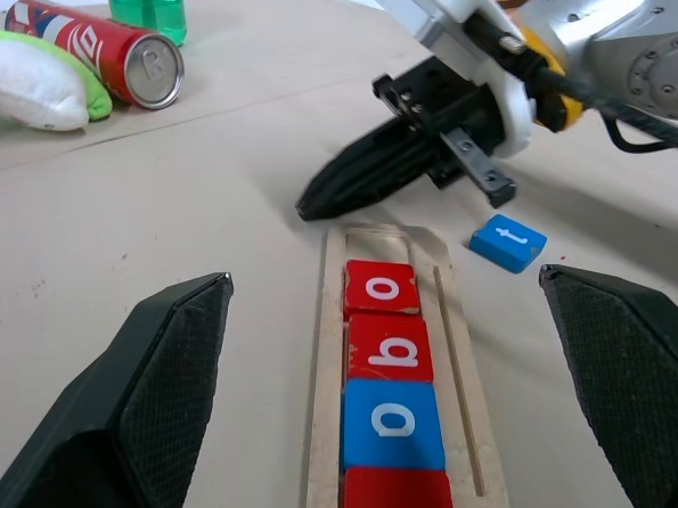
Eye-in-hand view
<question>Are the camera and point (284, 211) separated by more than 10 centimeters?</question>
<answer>yes</answer>
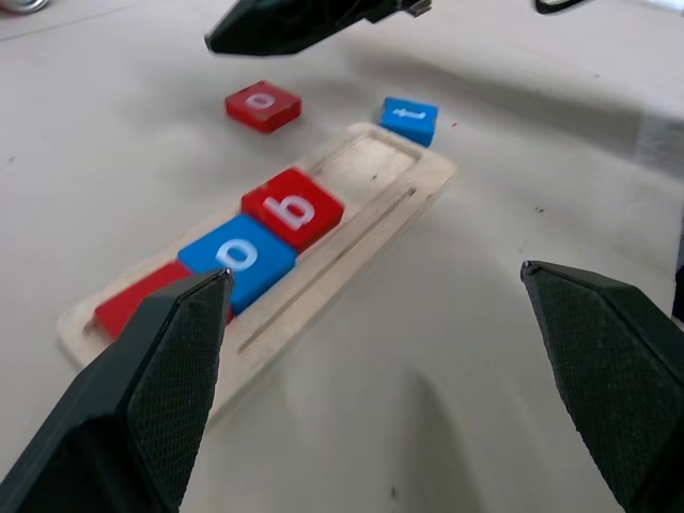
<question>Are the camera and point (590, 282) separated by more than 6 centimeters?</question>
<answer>yes</answer>
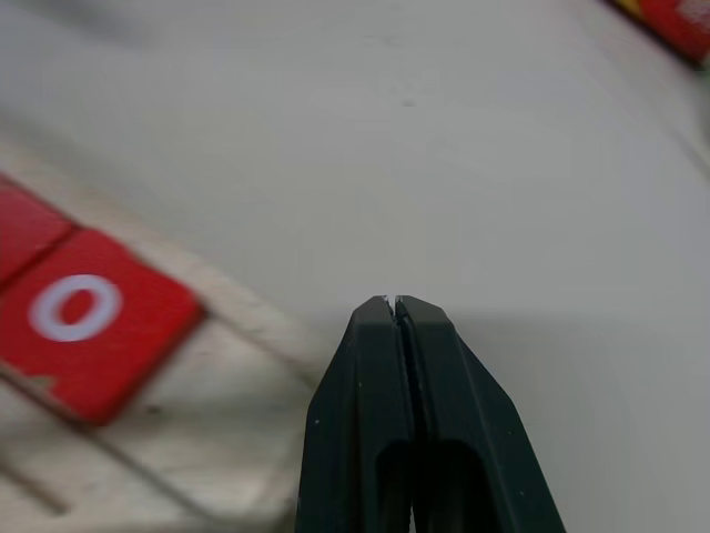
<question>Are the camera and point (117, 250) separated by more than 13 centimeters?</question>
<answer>no</answer>
